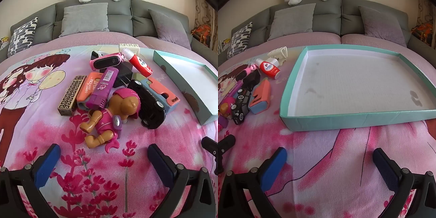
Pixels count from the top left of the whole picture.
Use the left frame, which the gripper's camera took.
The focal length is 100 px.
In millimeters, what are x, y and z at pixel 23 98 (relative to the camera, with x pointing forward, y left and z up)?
(150, 165, 23)

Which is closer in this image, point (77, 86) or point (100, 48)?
point (77, 86)

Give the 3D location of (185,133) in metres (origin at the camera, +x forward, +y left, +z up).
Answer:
(0.112, -0.107, -0.032)

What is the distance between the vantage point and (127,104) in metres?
0.100

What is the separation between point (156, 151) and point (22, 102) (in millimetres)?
221

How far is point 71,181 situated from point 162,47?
2.191 ft

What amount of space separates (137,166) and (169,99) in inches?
3.94

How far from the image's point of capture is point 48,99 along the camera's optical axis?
0.486ft

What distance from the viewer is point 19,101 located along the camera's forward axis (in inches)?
5.69

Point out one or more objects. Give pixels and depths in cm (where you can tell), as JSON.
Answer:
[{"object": "orange carrot knife", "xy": [87, 87], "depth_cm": 13.6}, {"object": "red bottle", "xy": [139, 63], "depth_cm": 17.8}, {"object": "purple gadget", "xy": [101, 88], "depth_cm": 12.1}, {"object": "black toy car", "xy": [150, 105], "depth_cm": 11.4}, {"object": "patterned pillow", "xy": [23, 36]}, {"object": "gold patterned box", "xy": [70, 95], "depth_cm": 13.4}]

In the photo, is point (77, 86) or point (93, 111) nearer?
point (93, 111)

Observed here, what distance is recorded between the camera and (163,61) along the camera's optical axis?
207 mm

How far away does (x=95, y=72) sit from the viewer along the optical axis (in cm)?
16.2

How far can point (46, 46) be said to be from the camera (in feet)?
1.484

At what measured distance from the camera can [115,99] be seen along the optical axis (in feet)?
0.351

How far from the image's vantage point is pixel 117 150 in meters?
0.101

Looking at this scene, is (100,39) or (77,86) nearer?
(77,86)

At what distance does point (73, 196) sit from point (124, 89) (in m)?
0.122
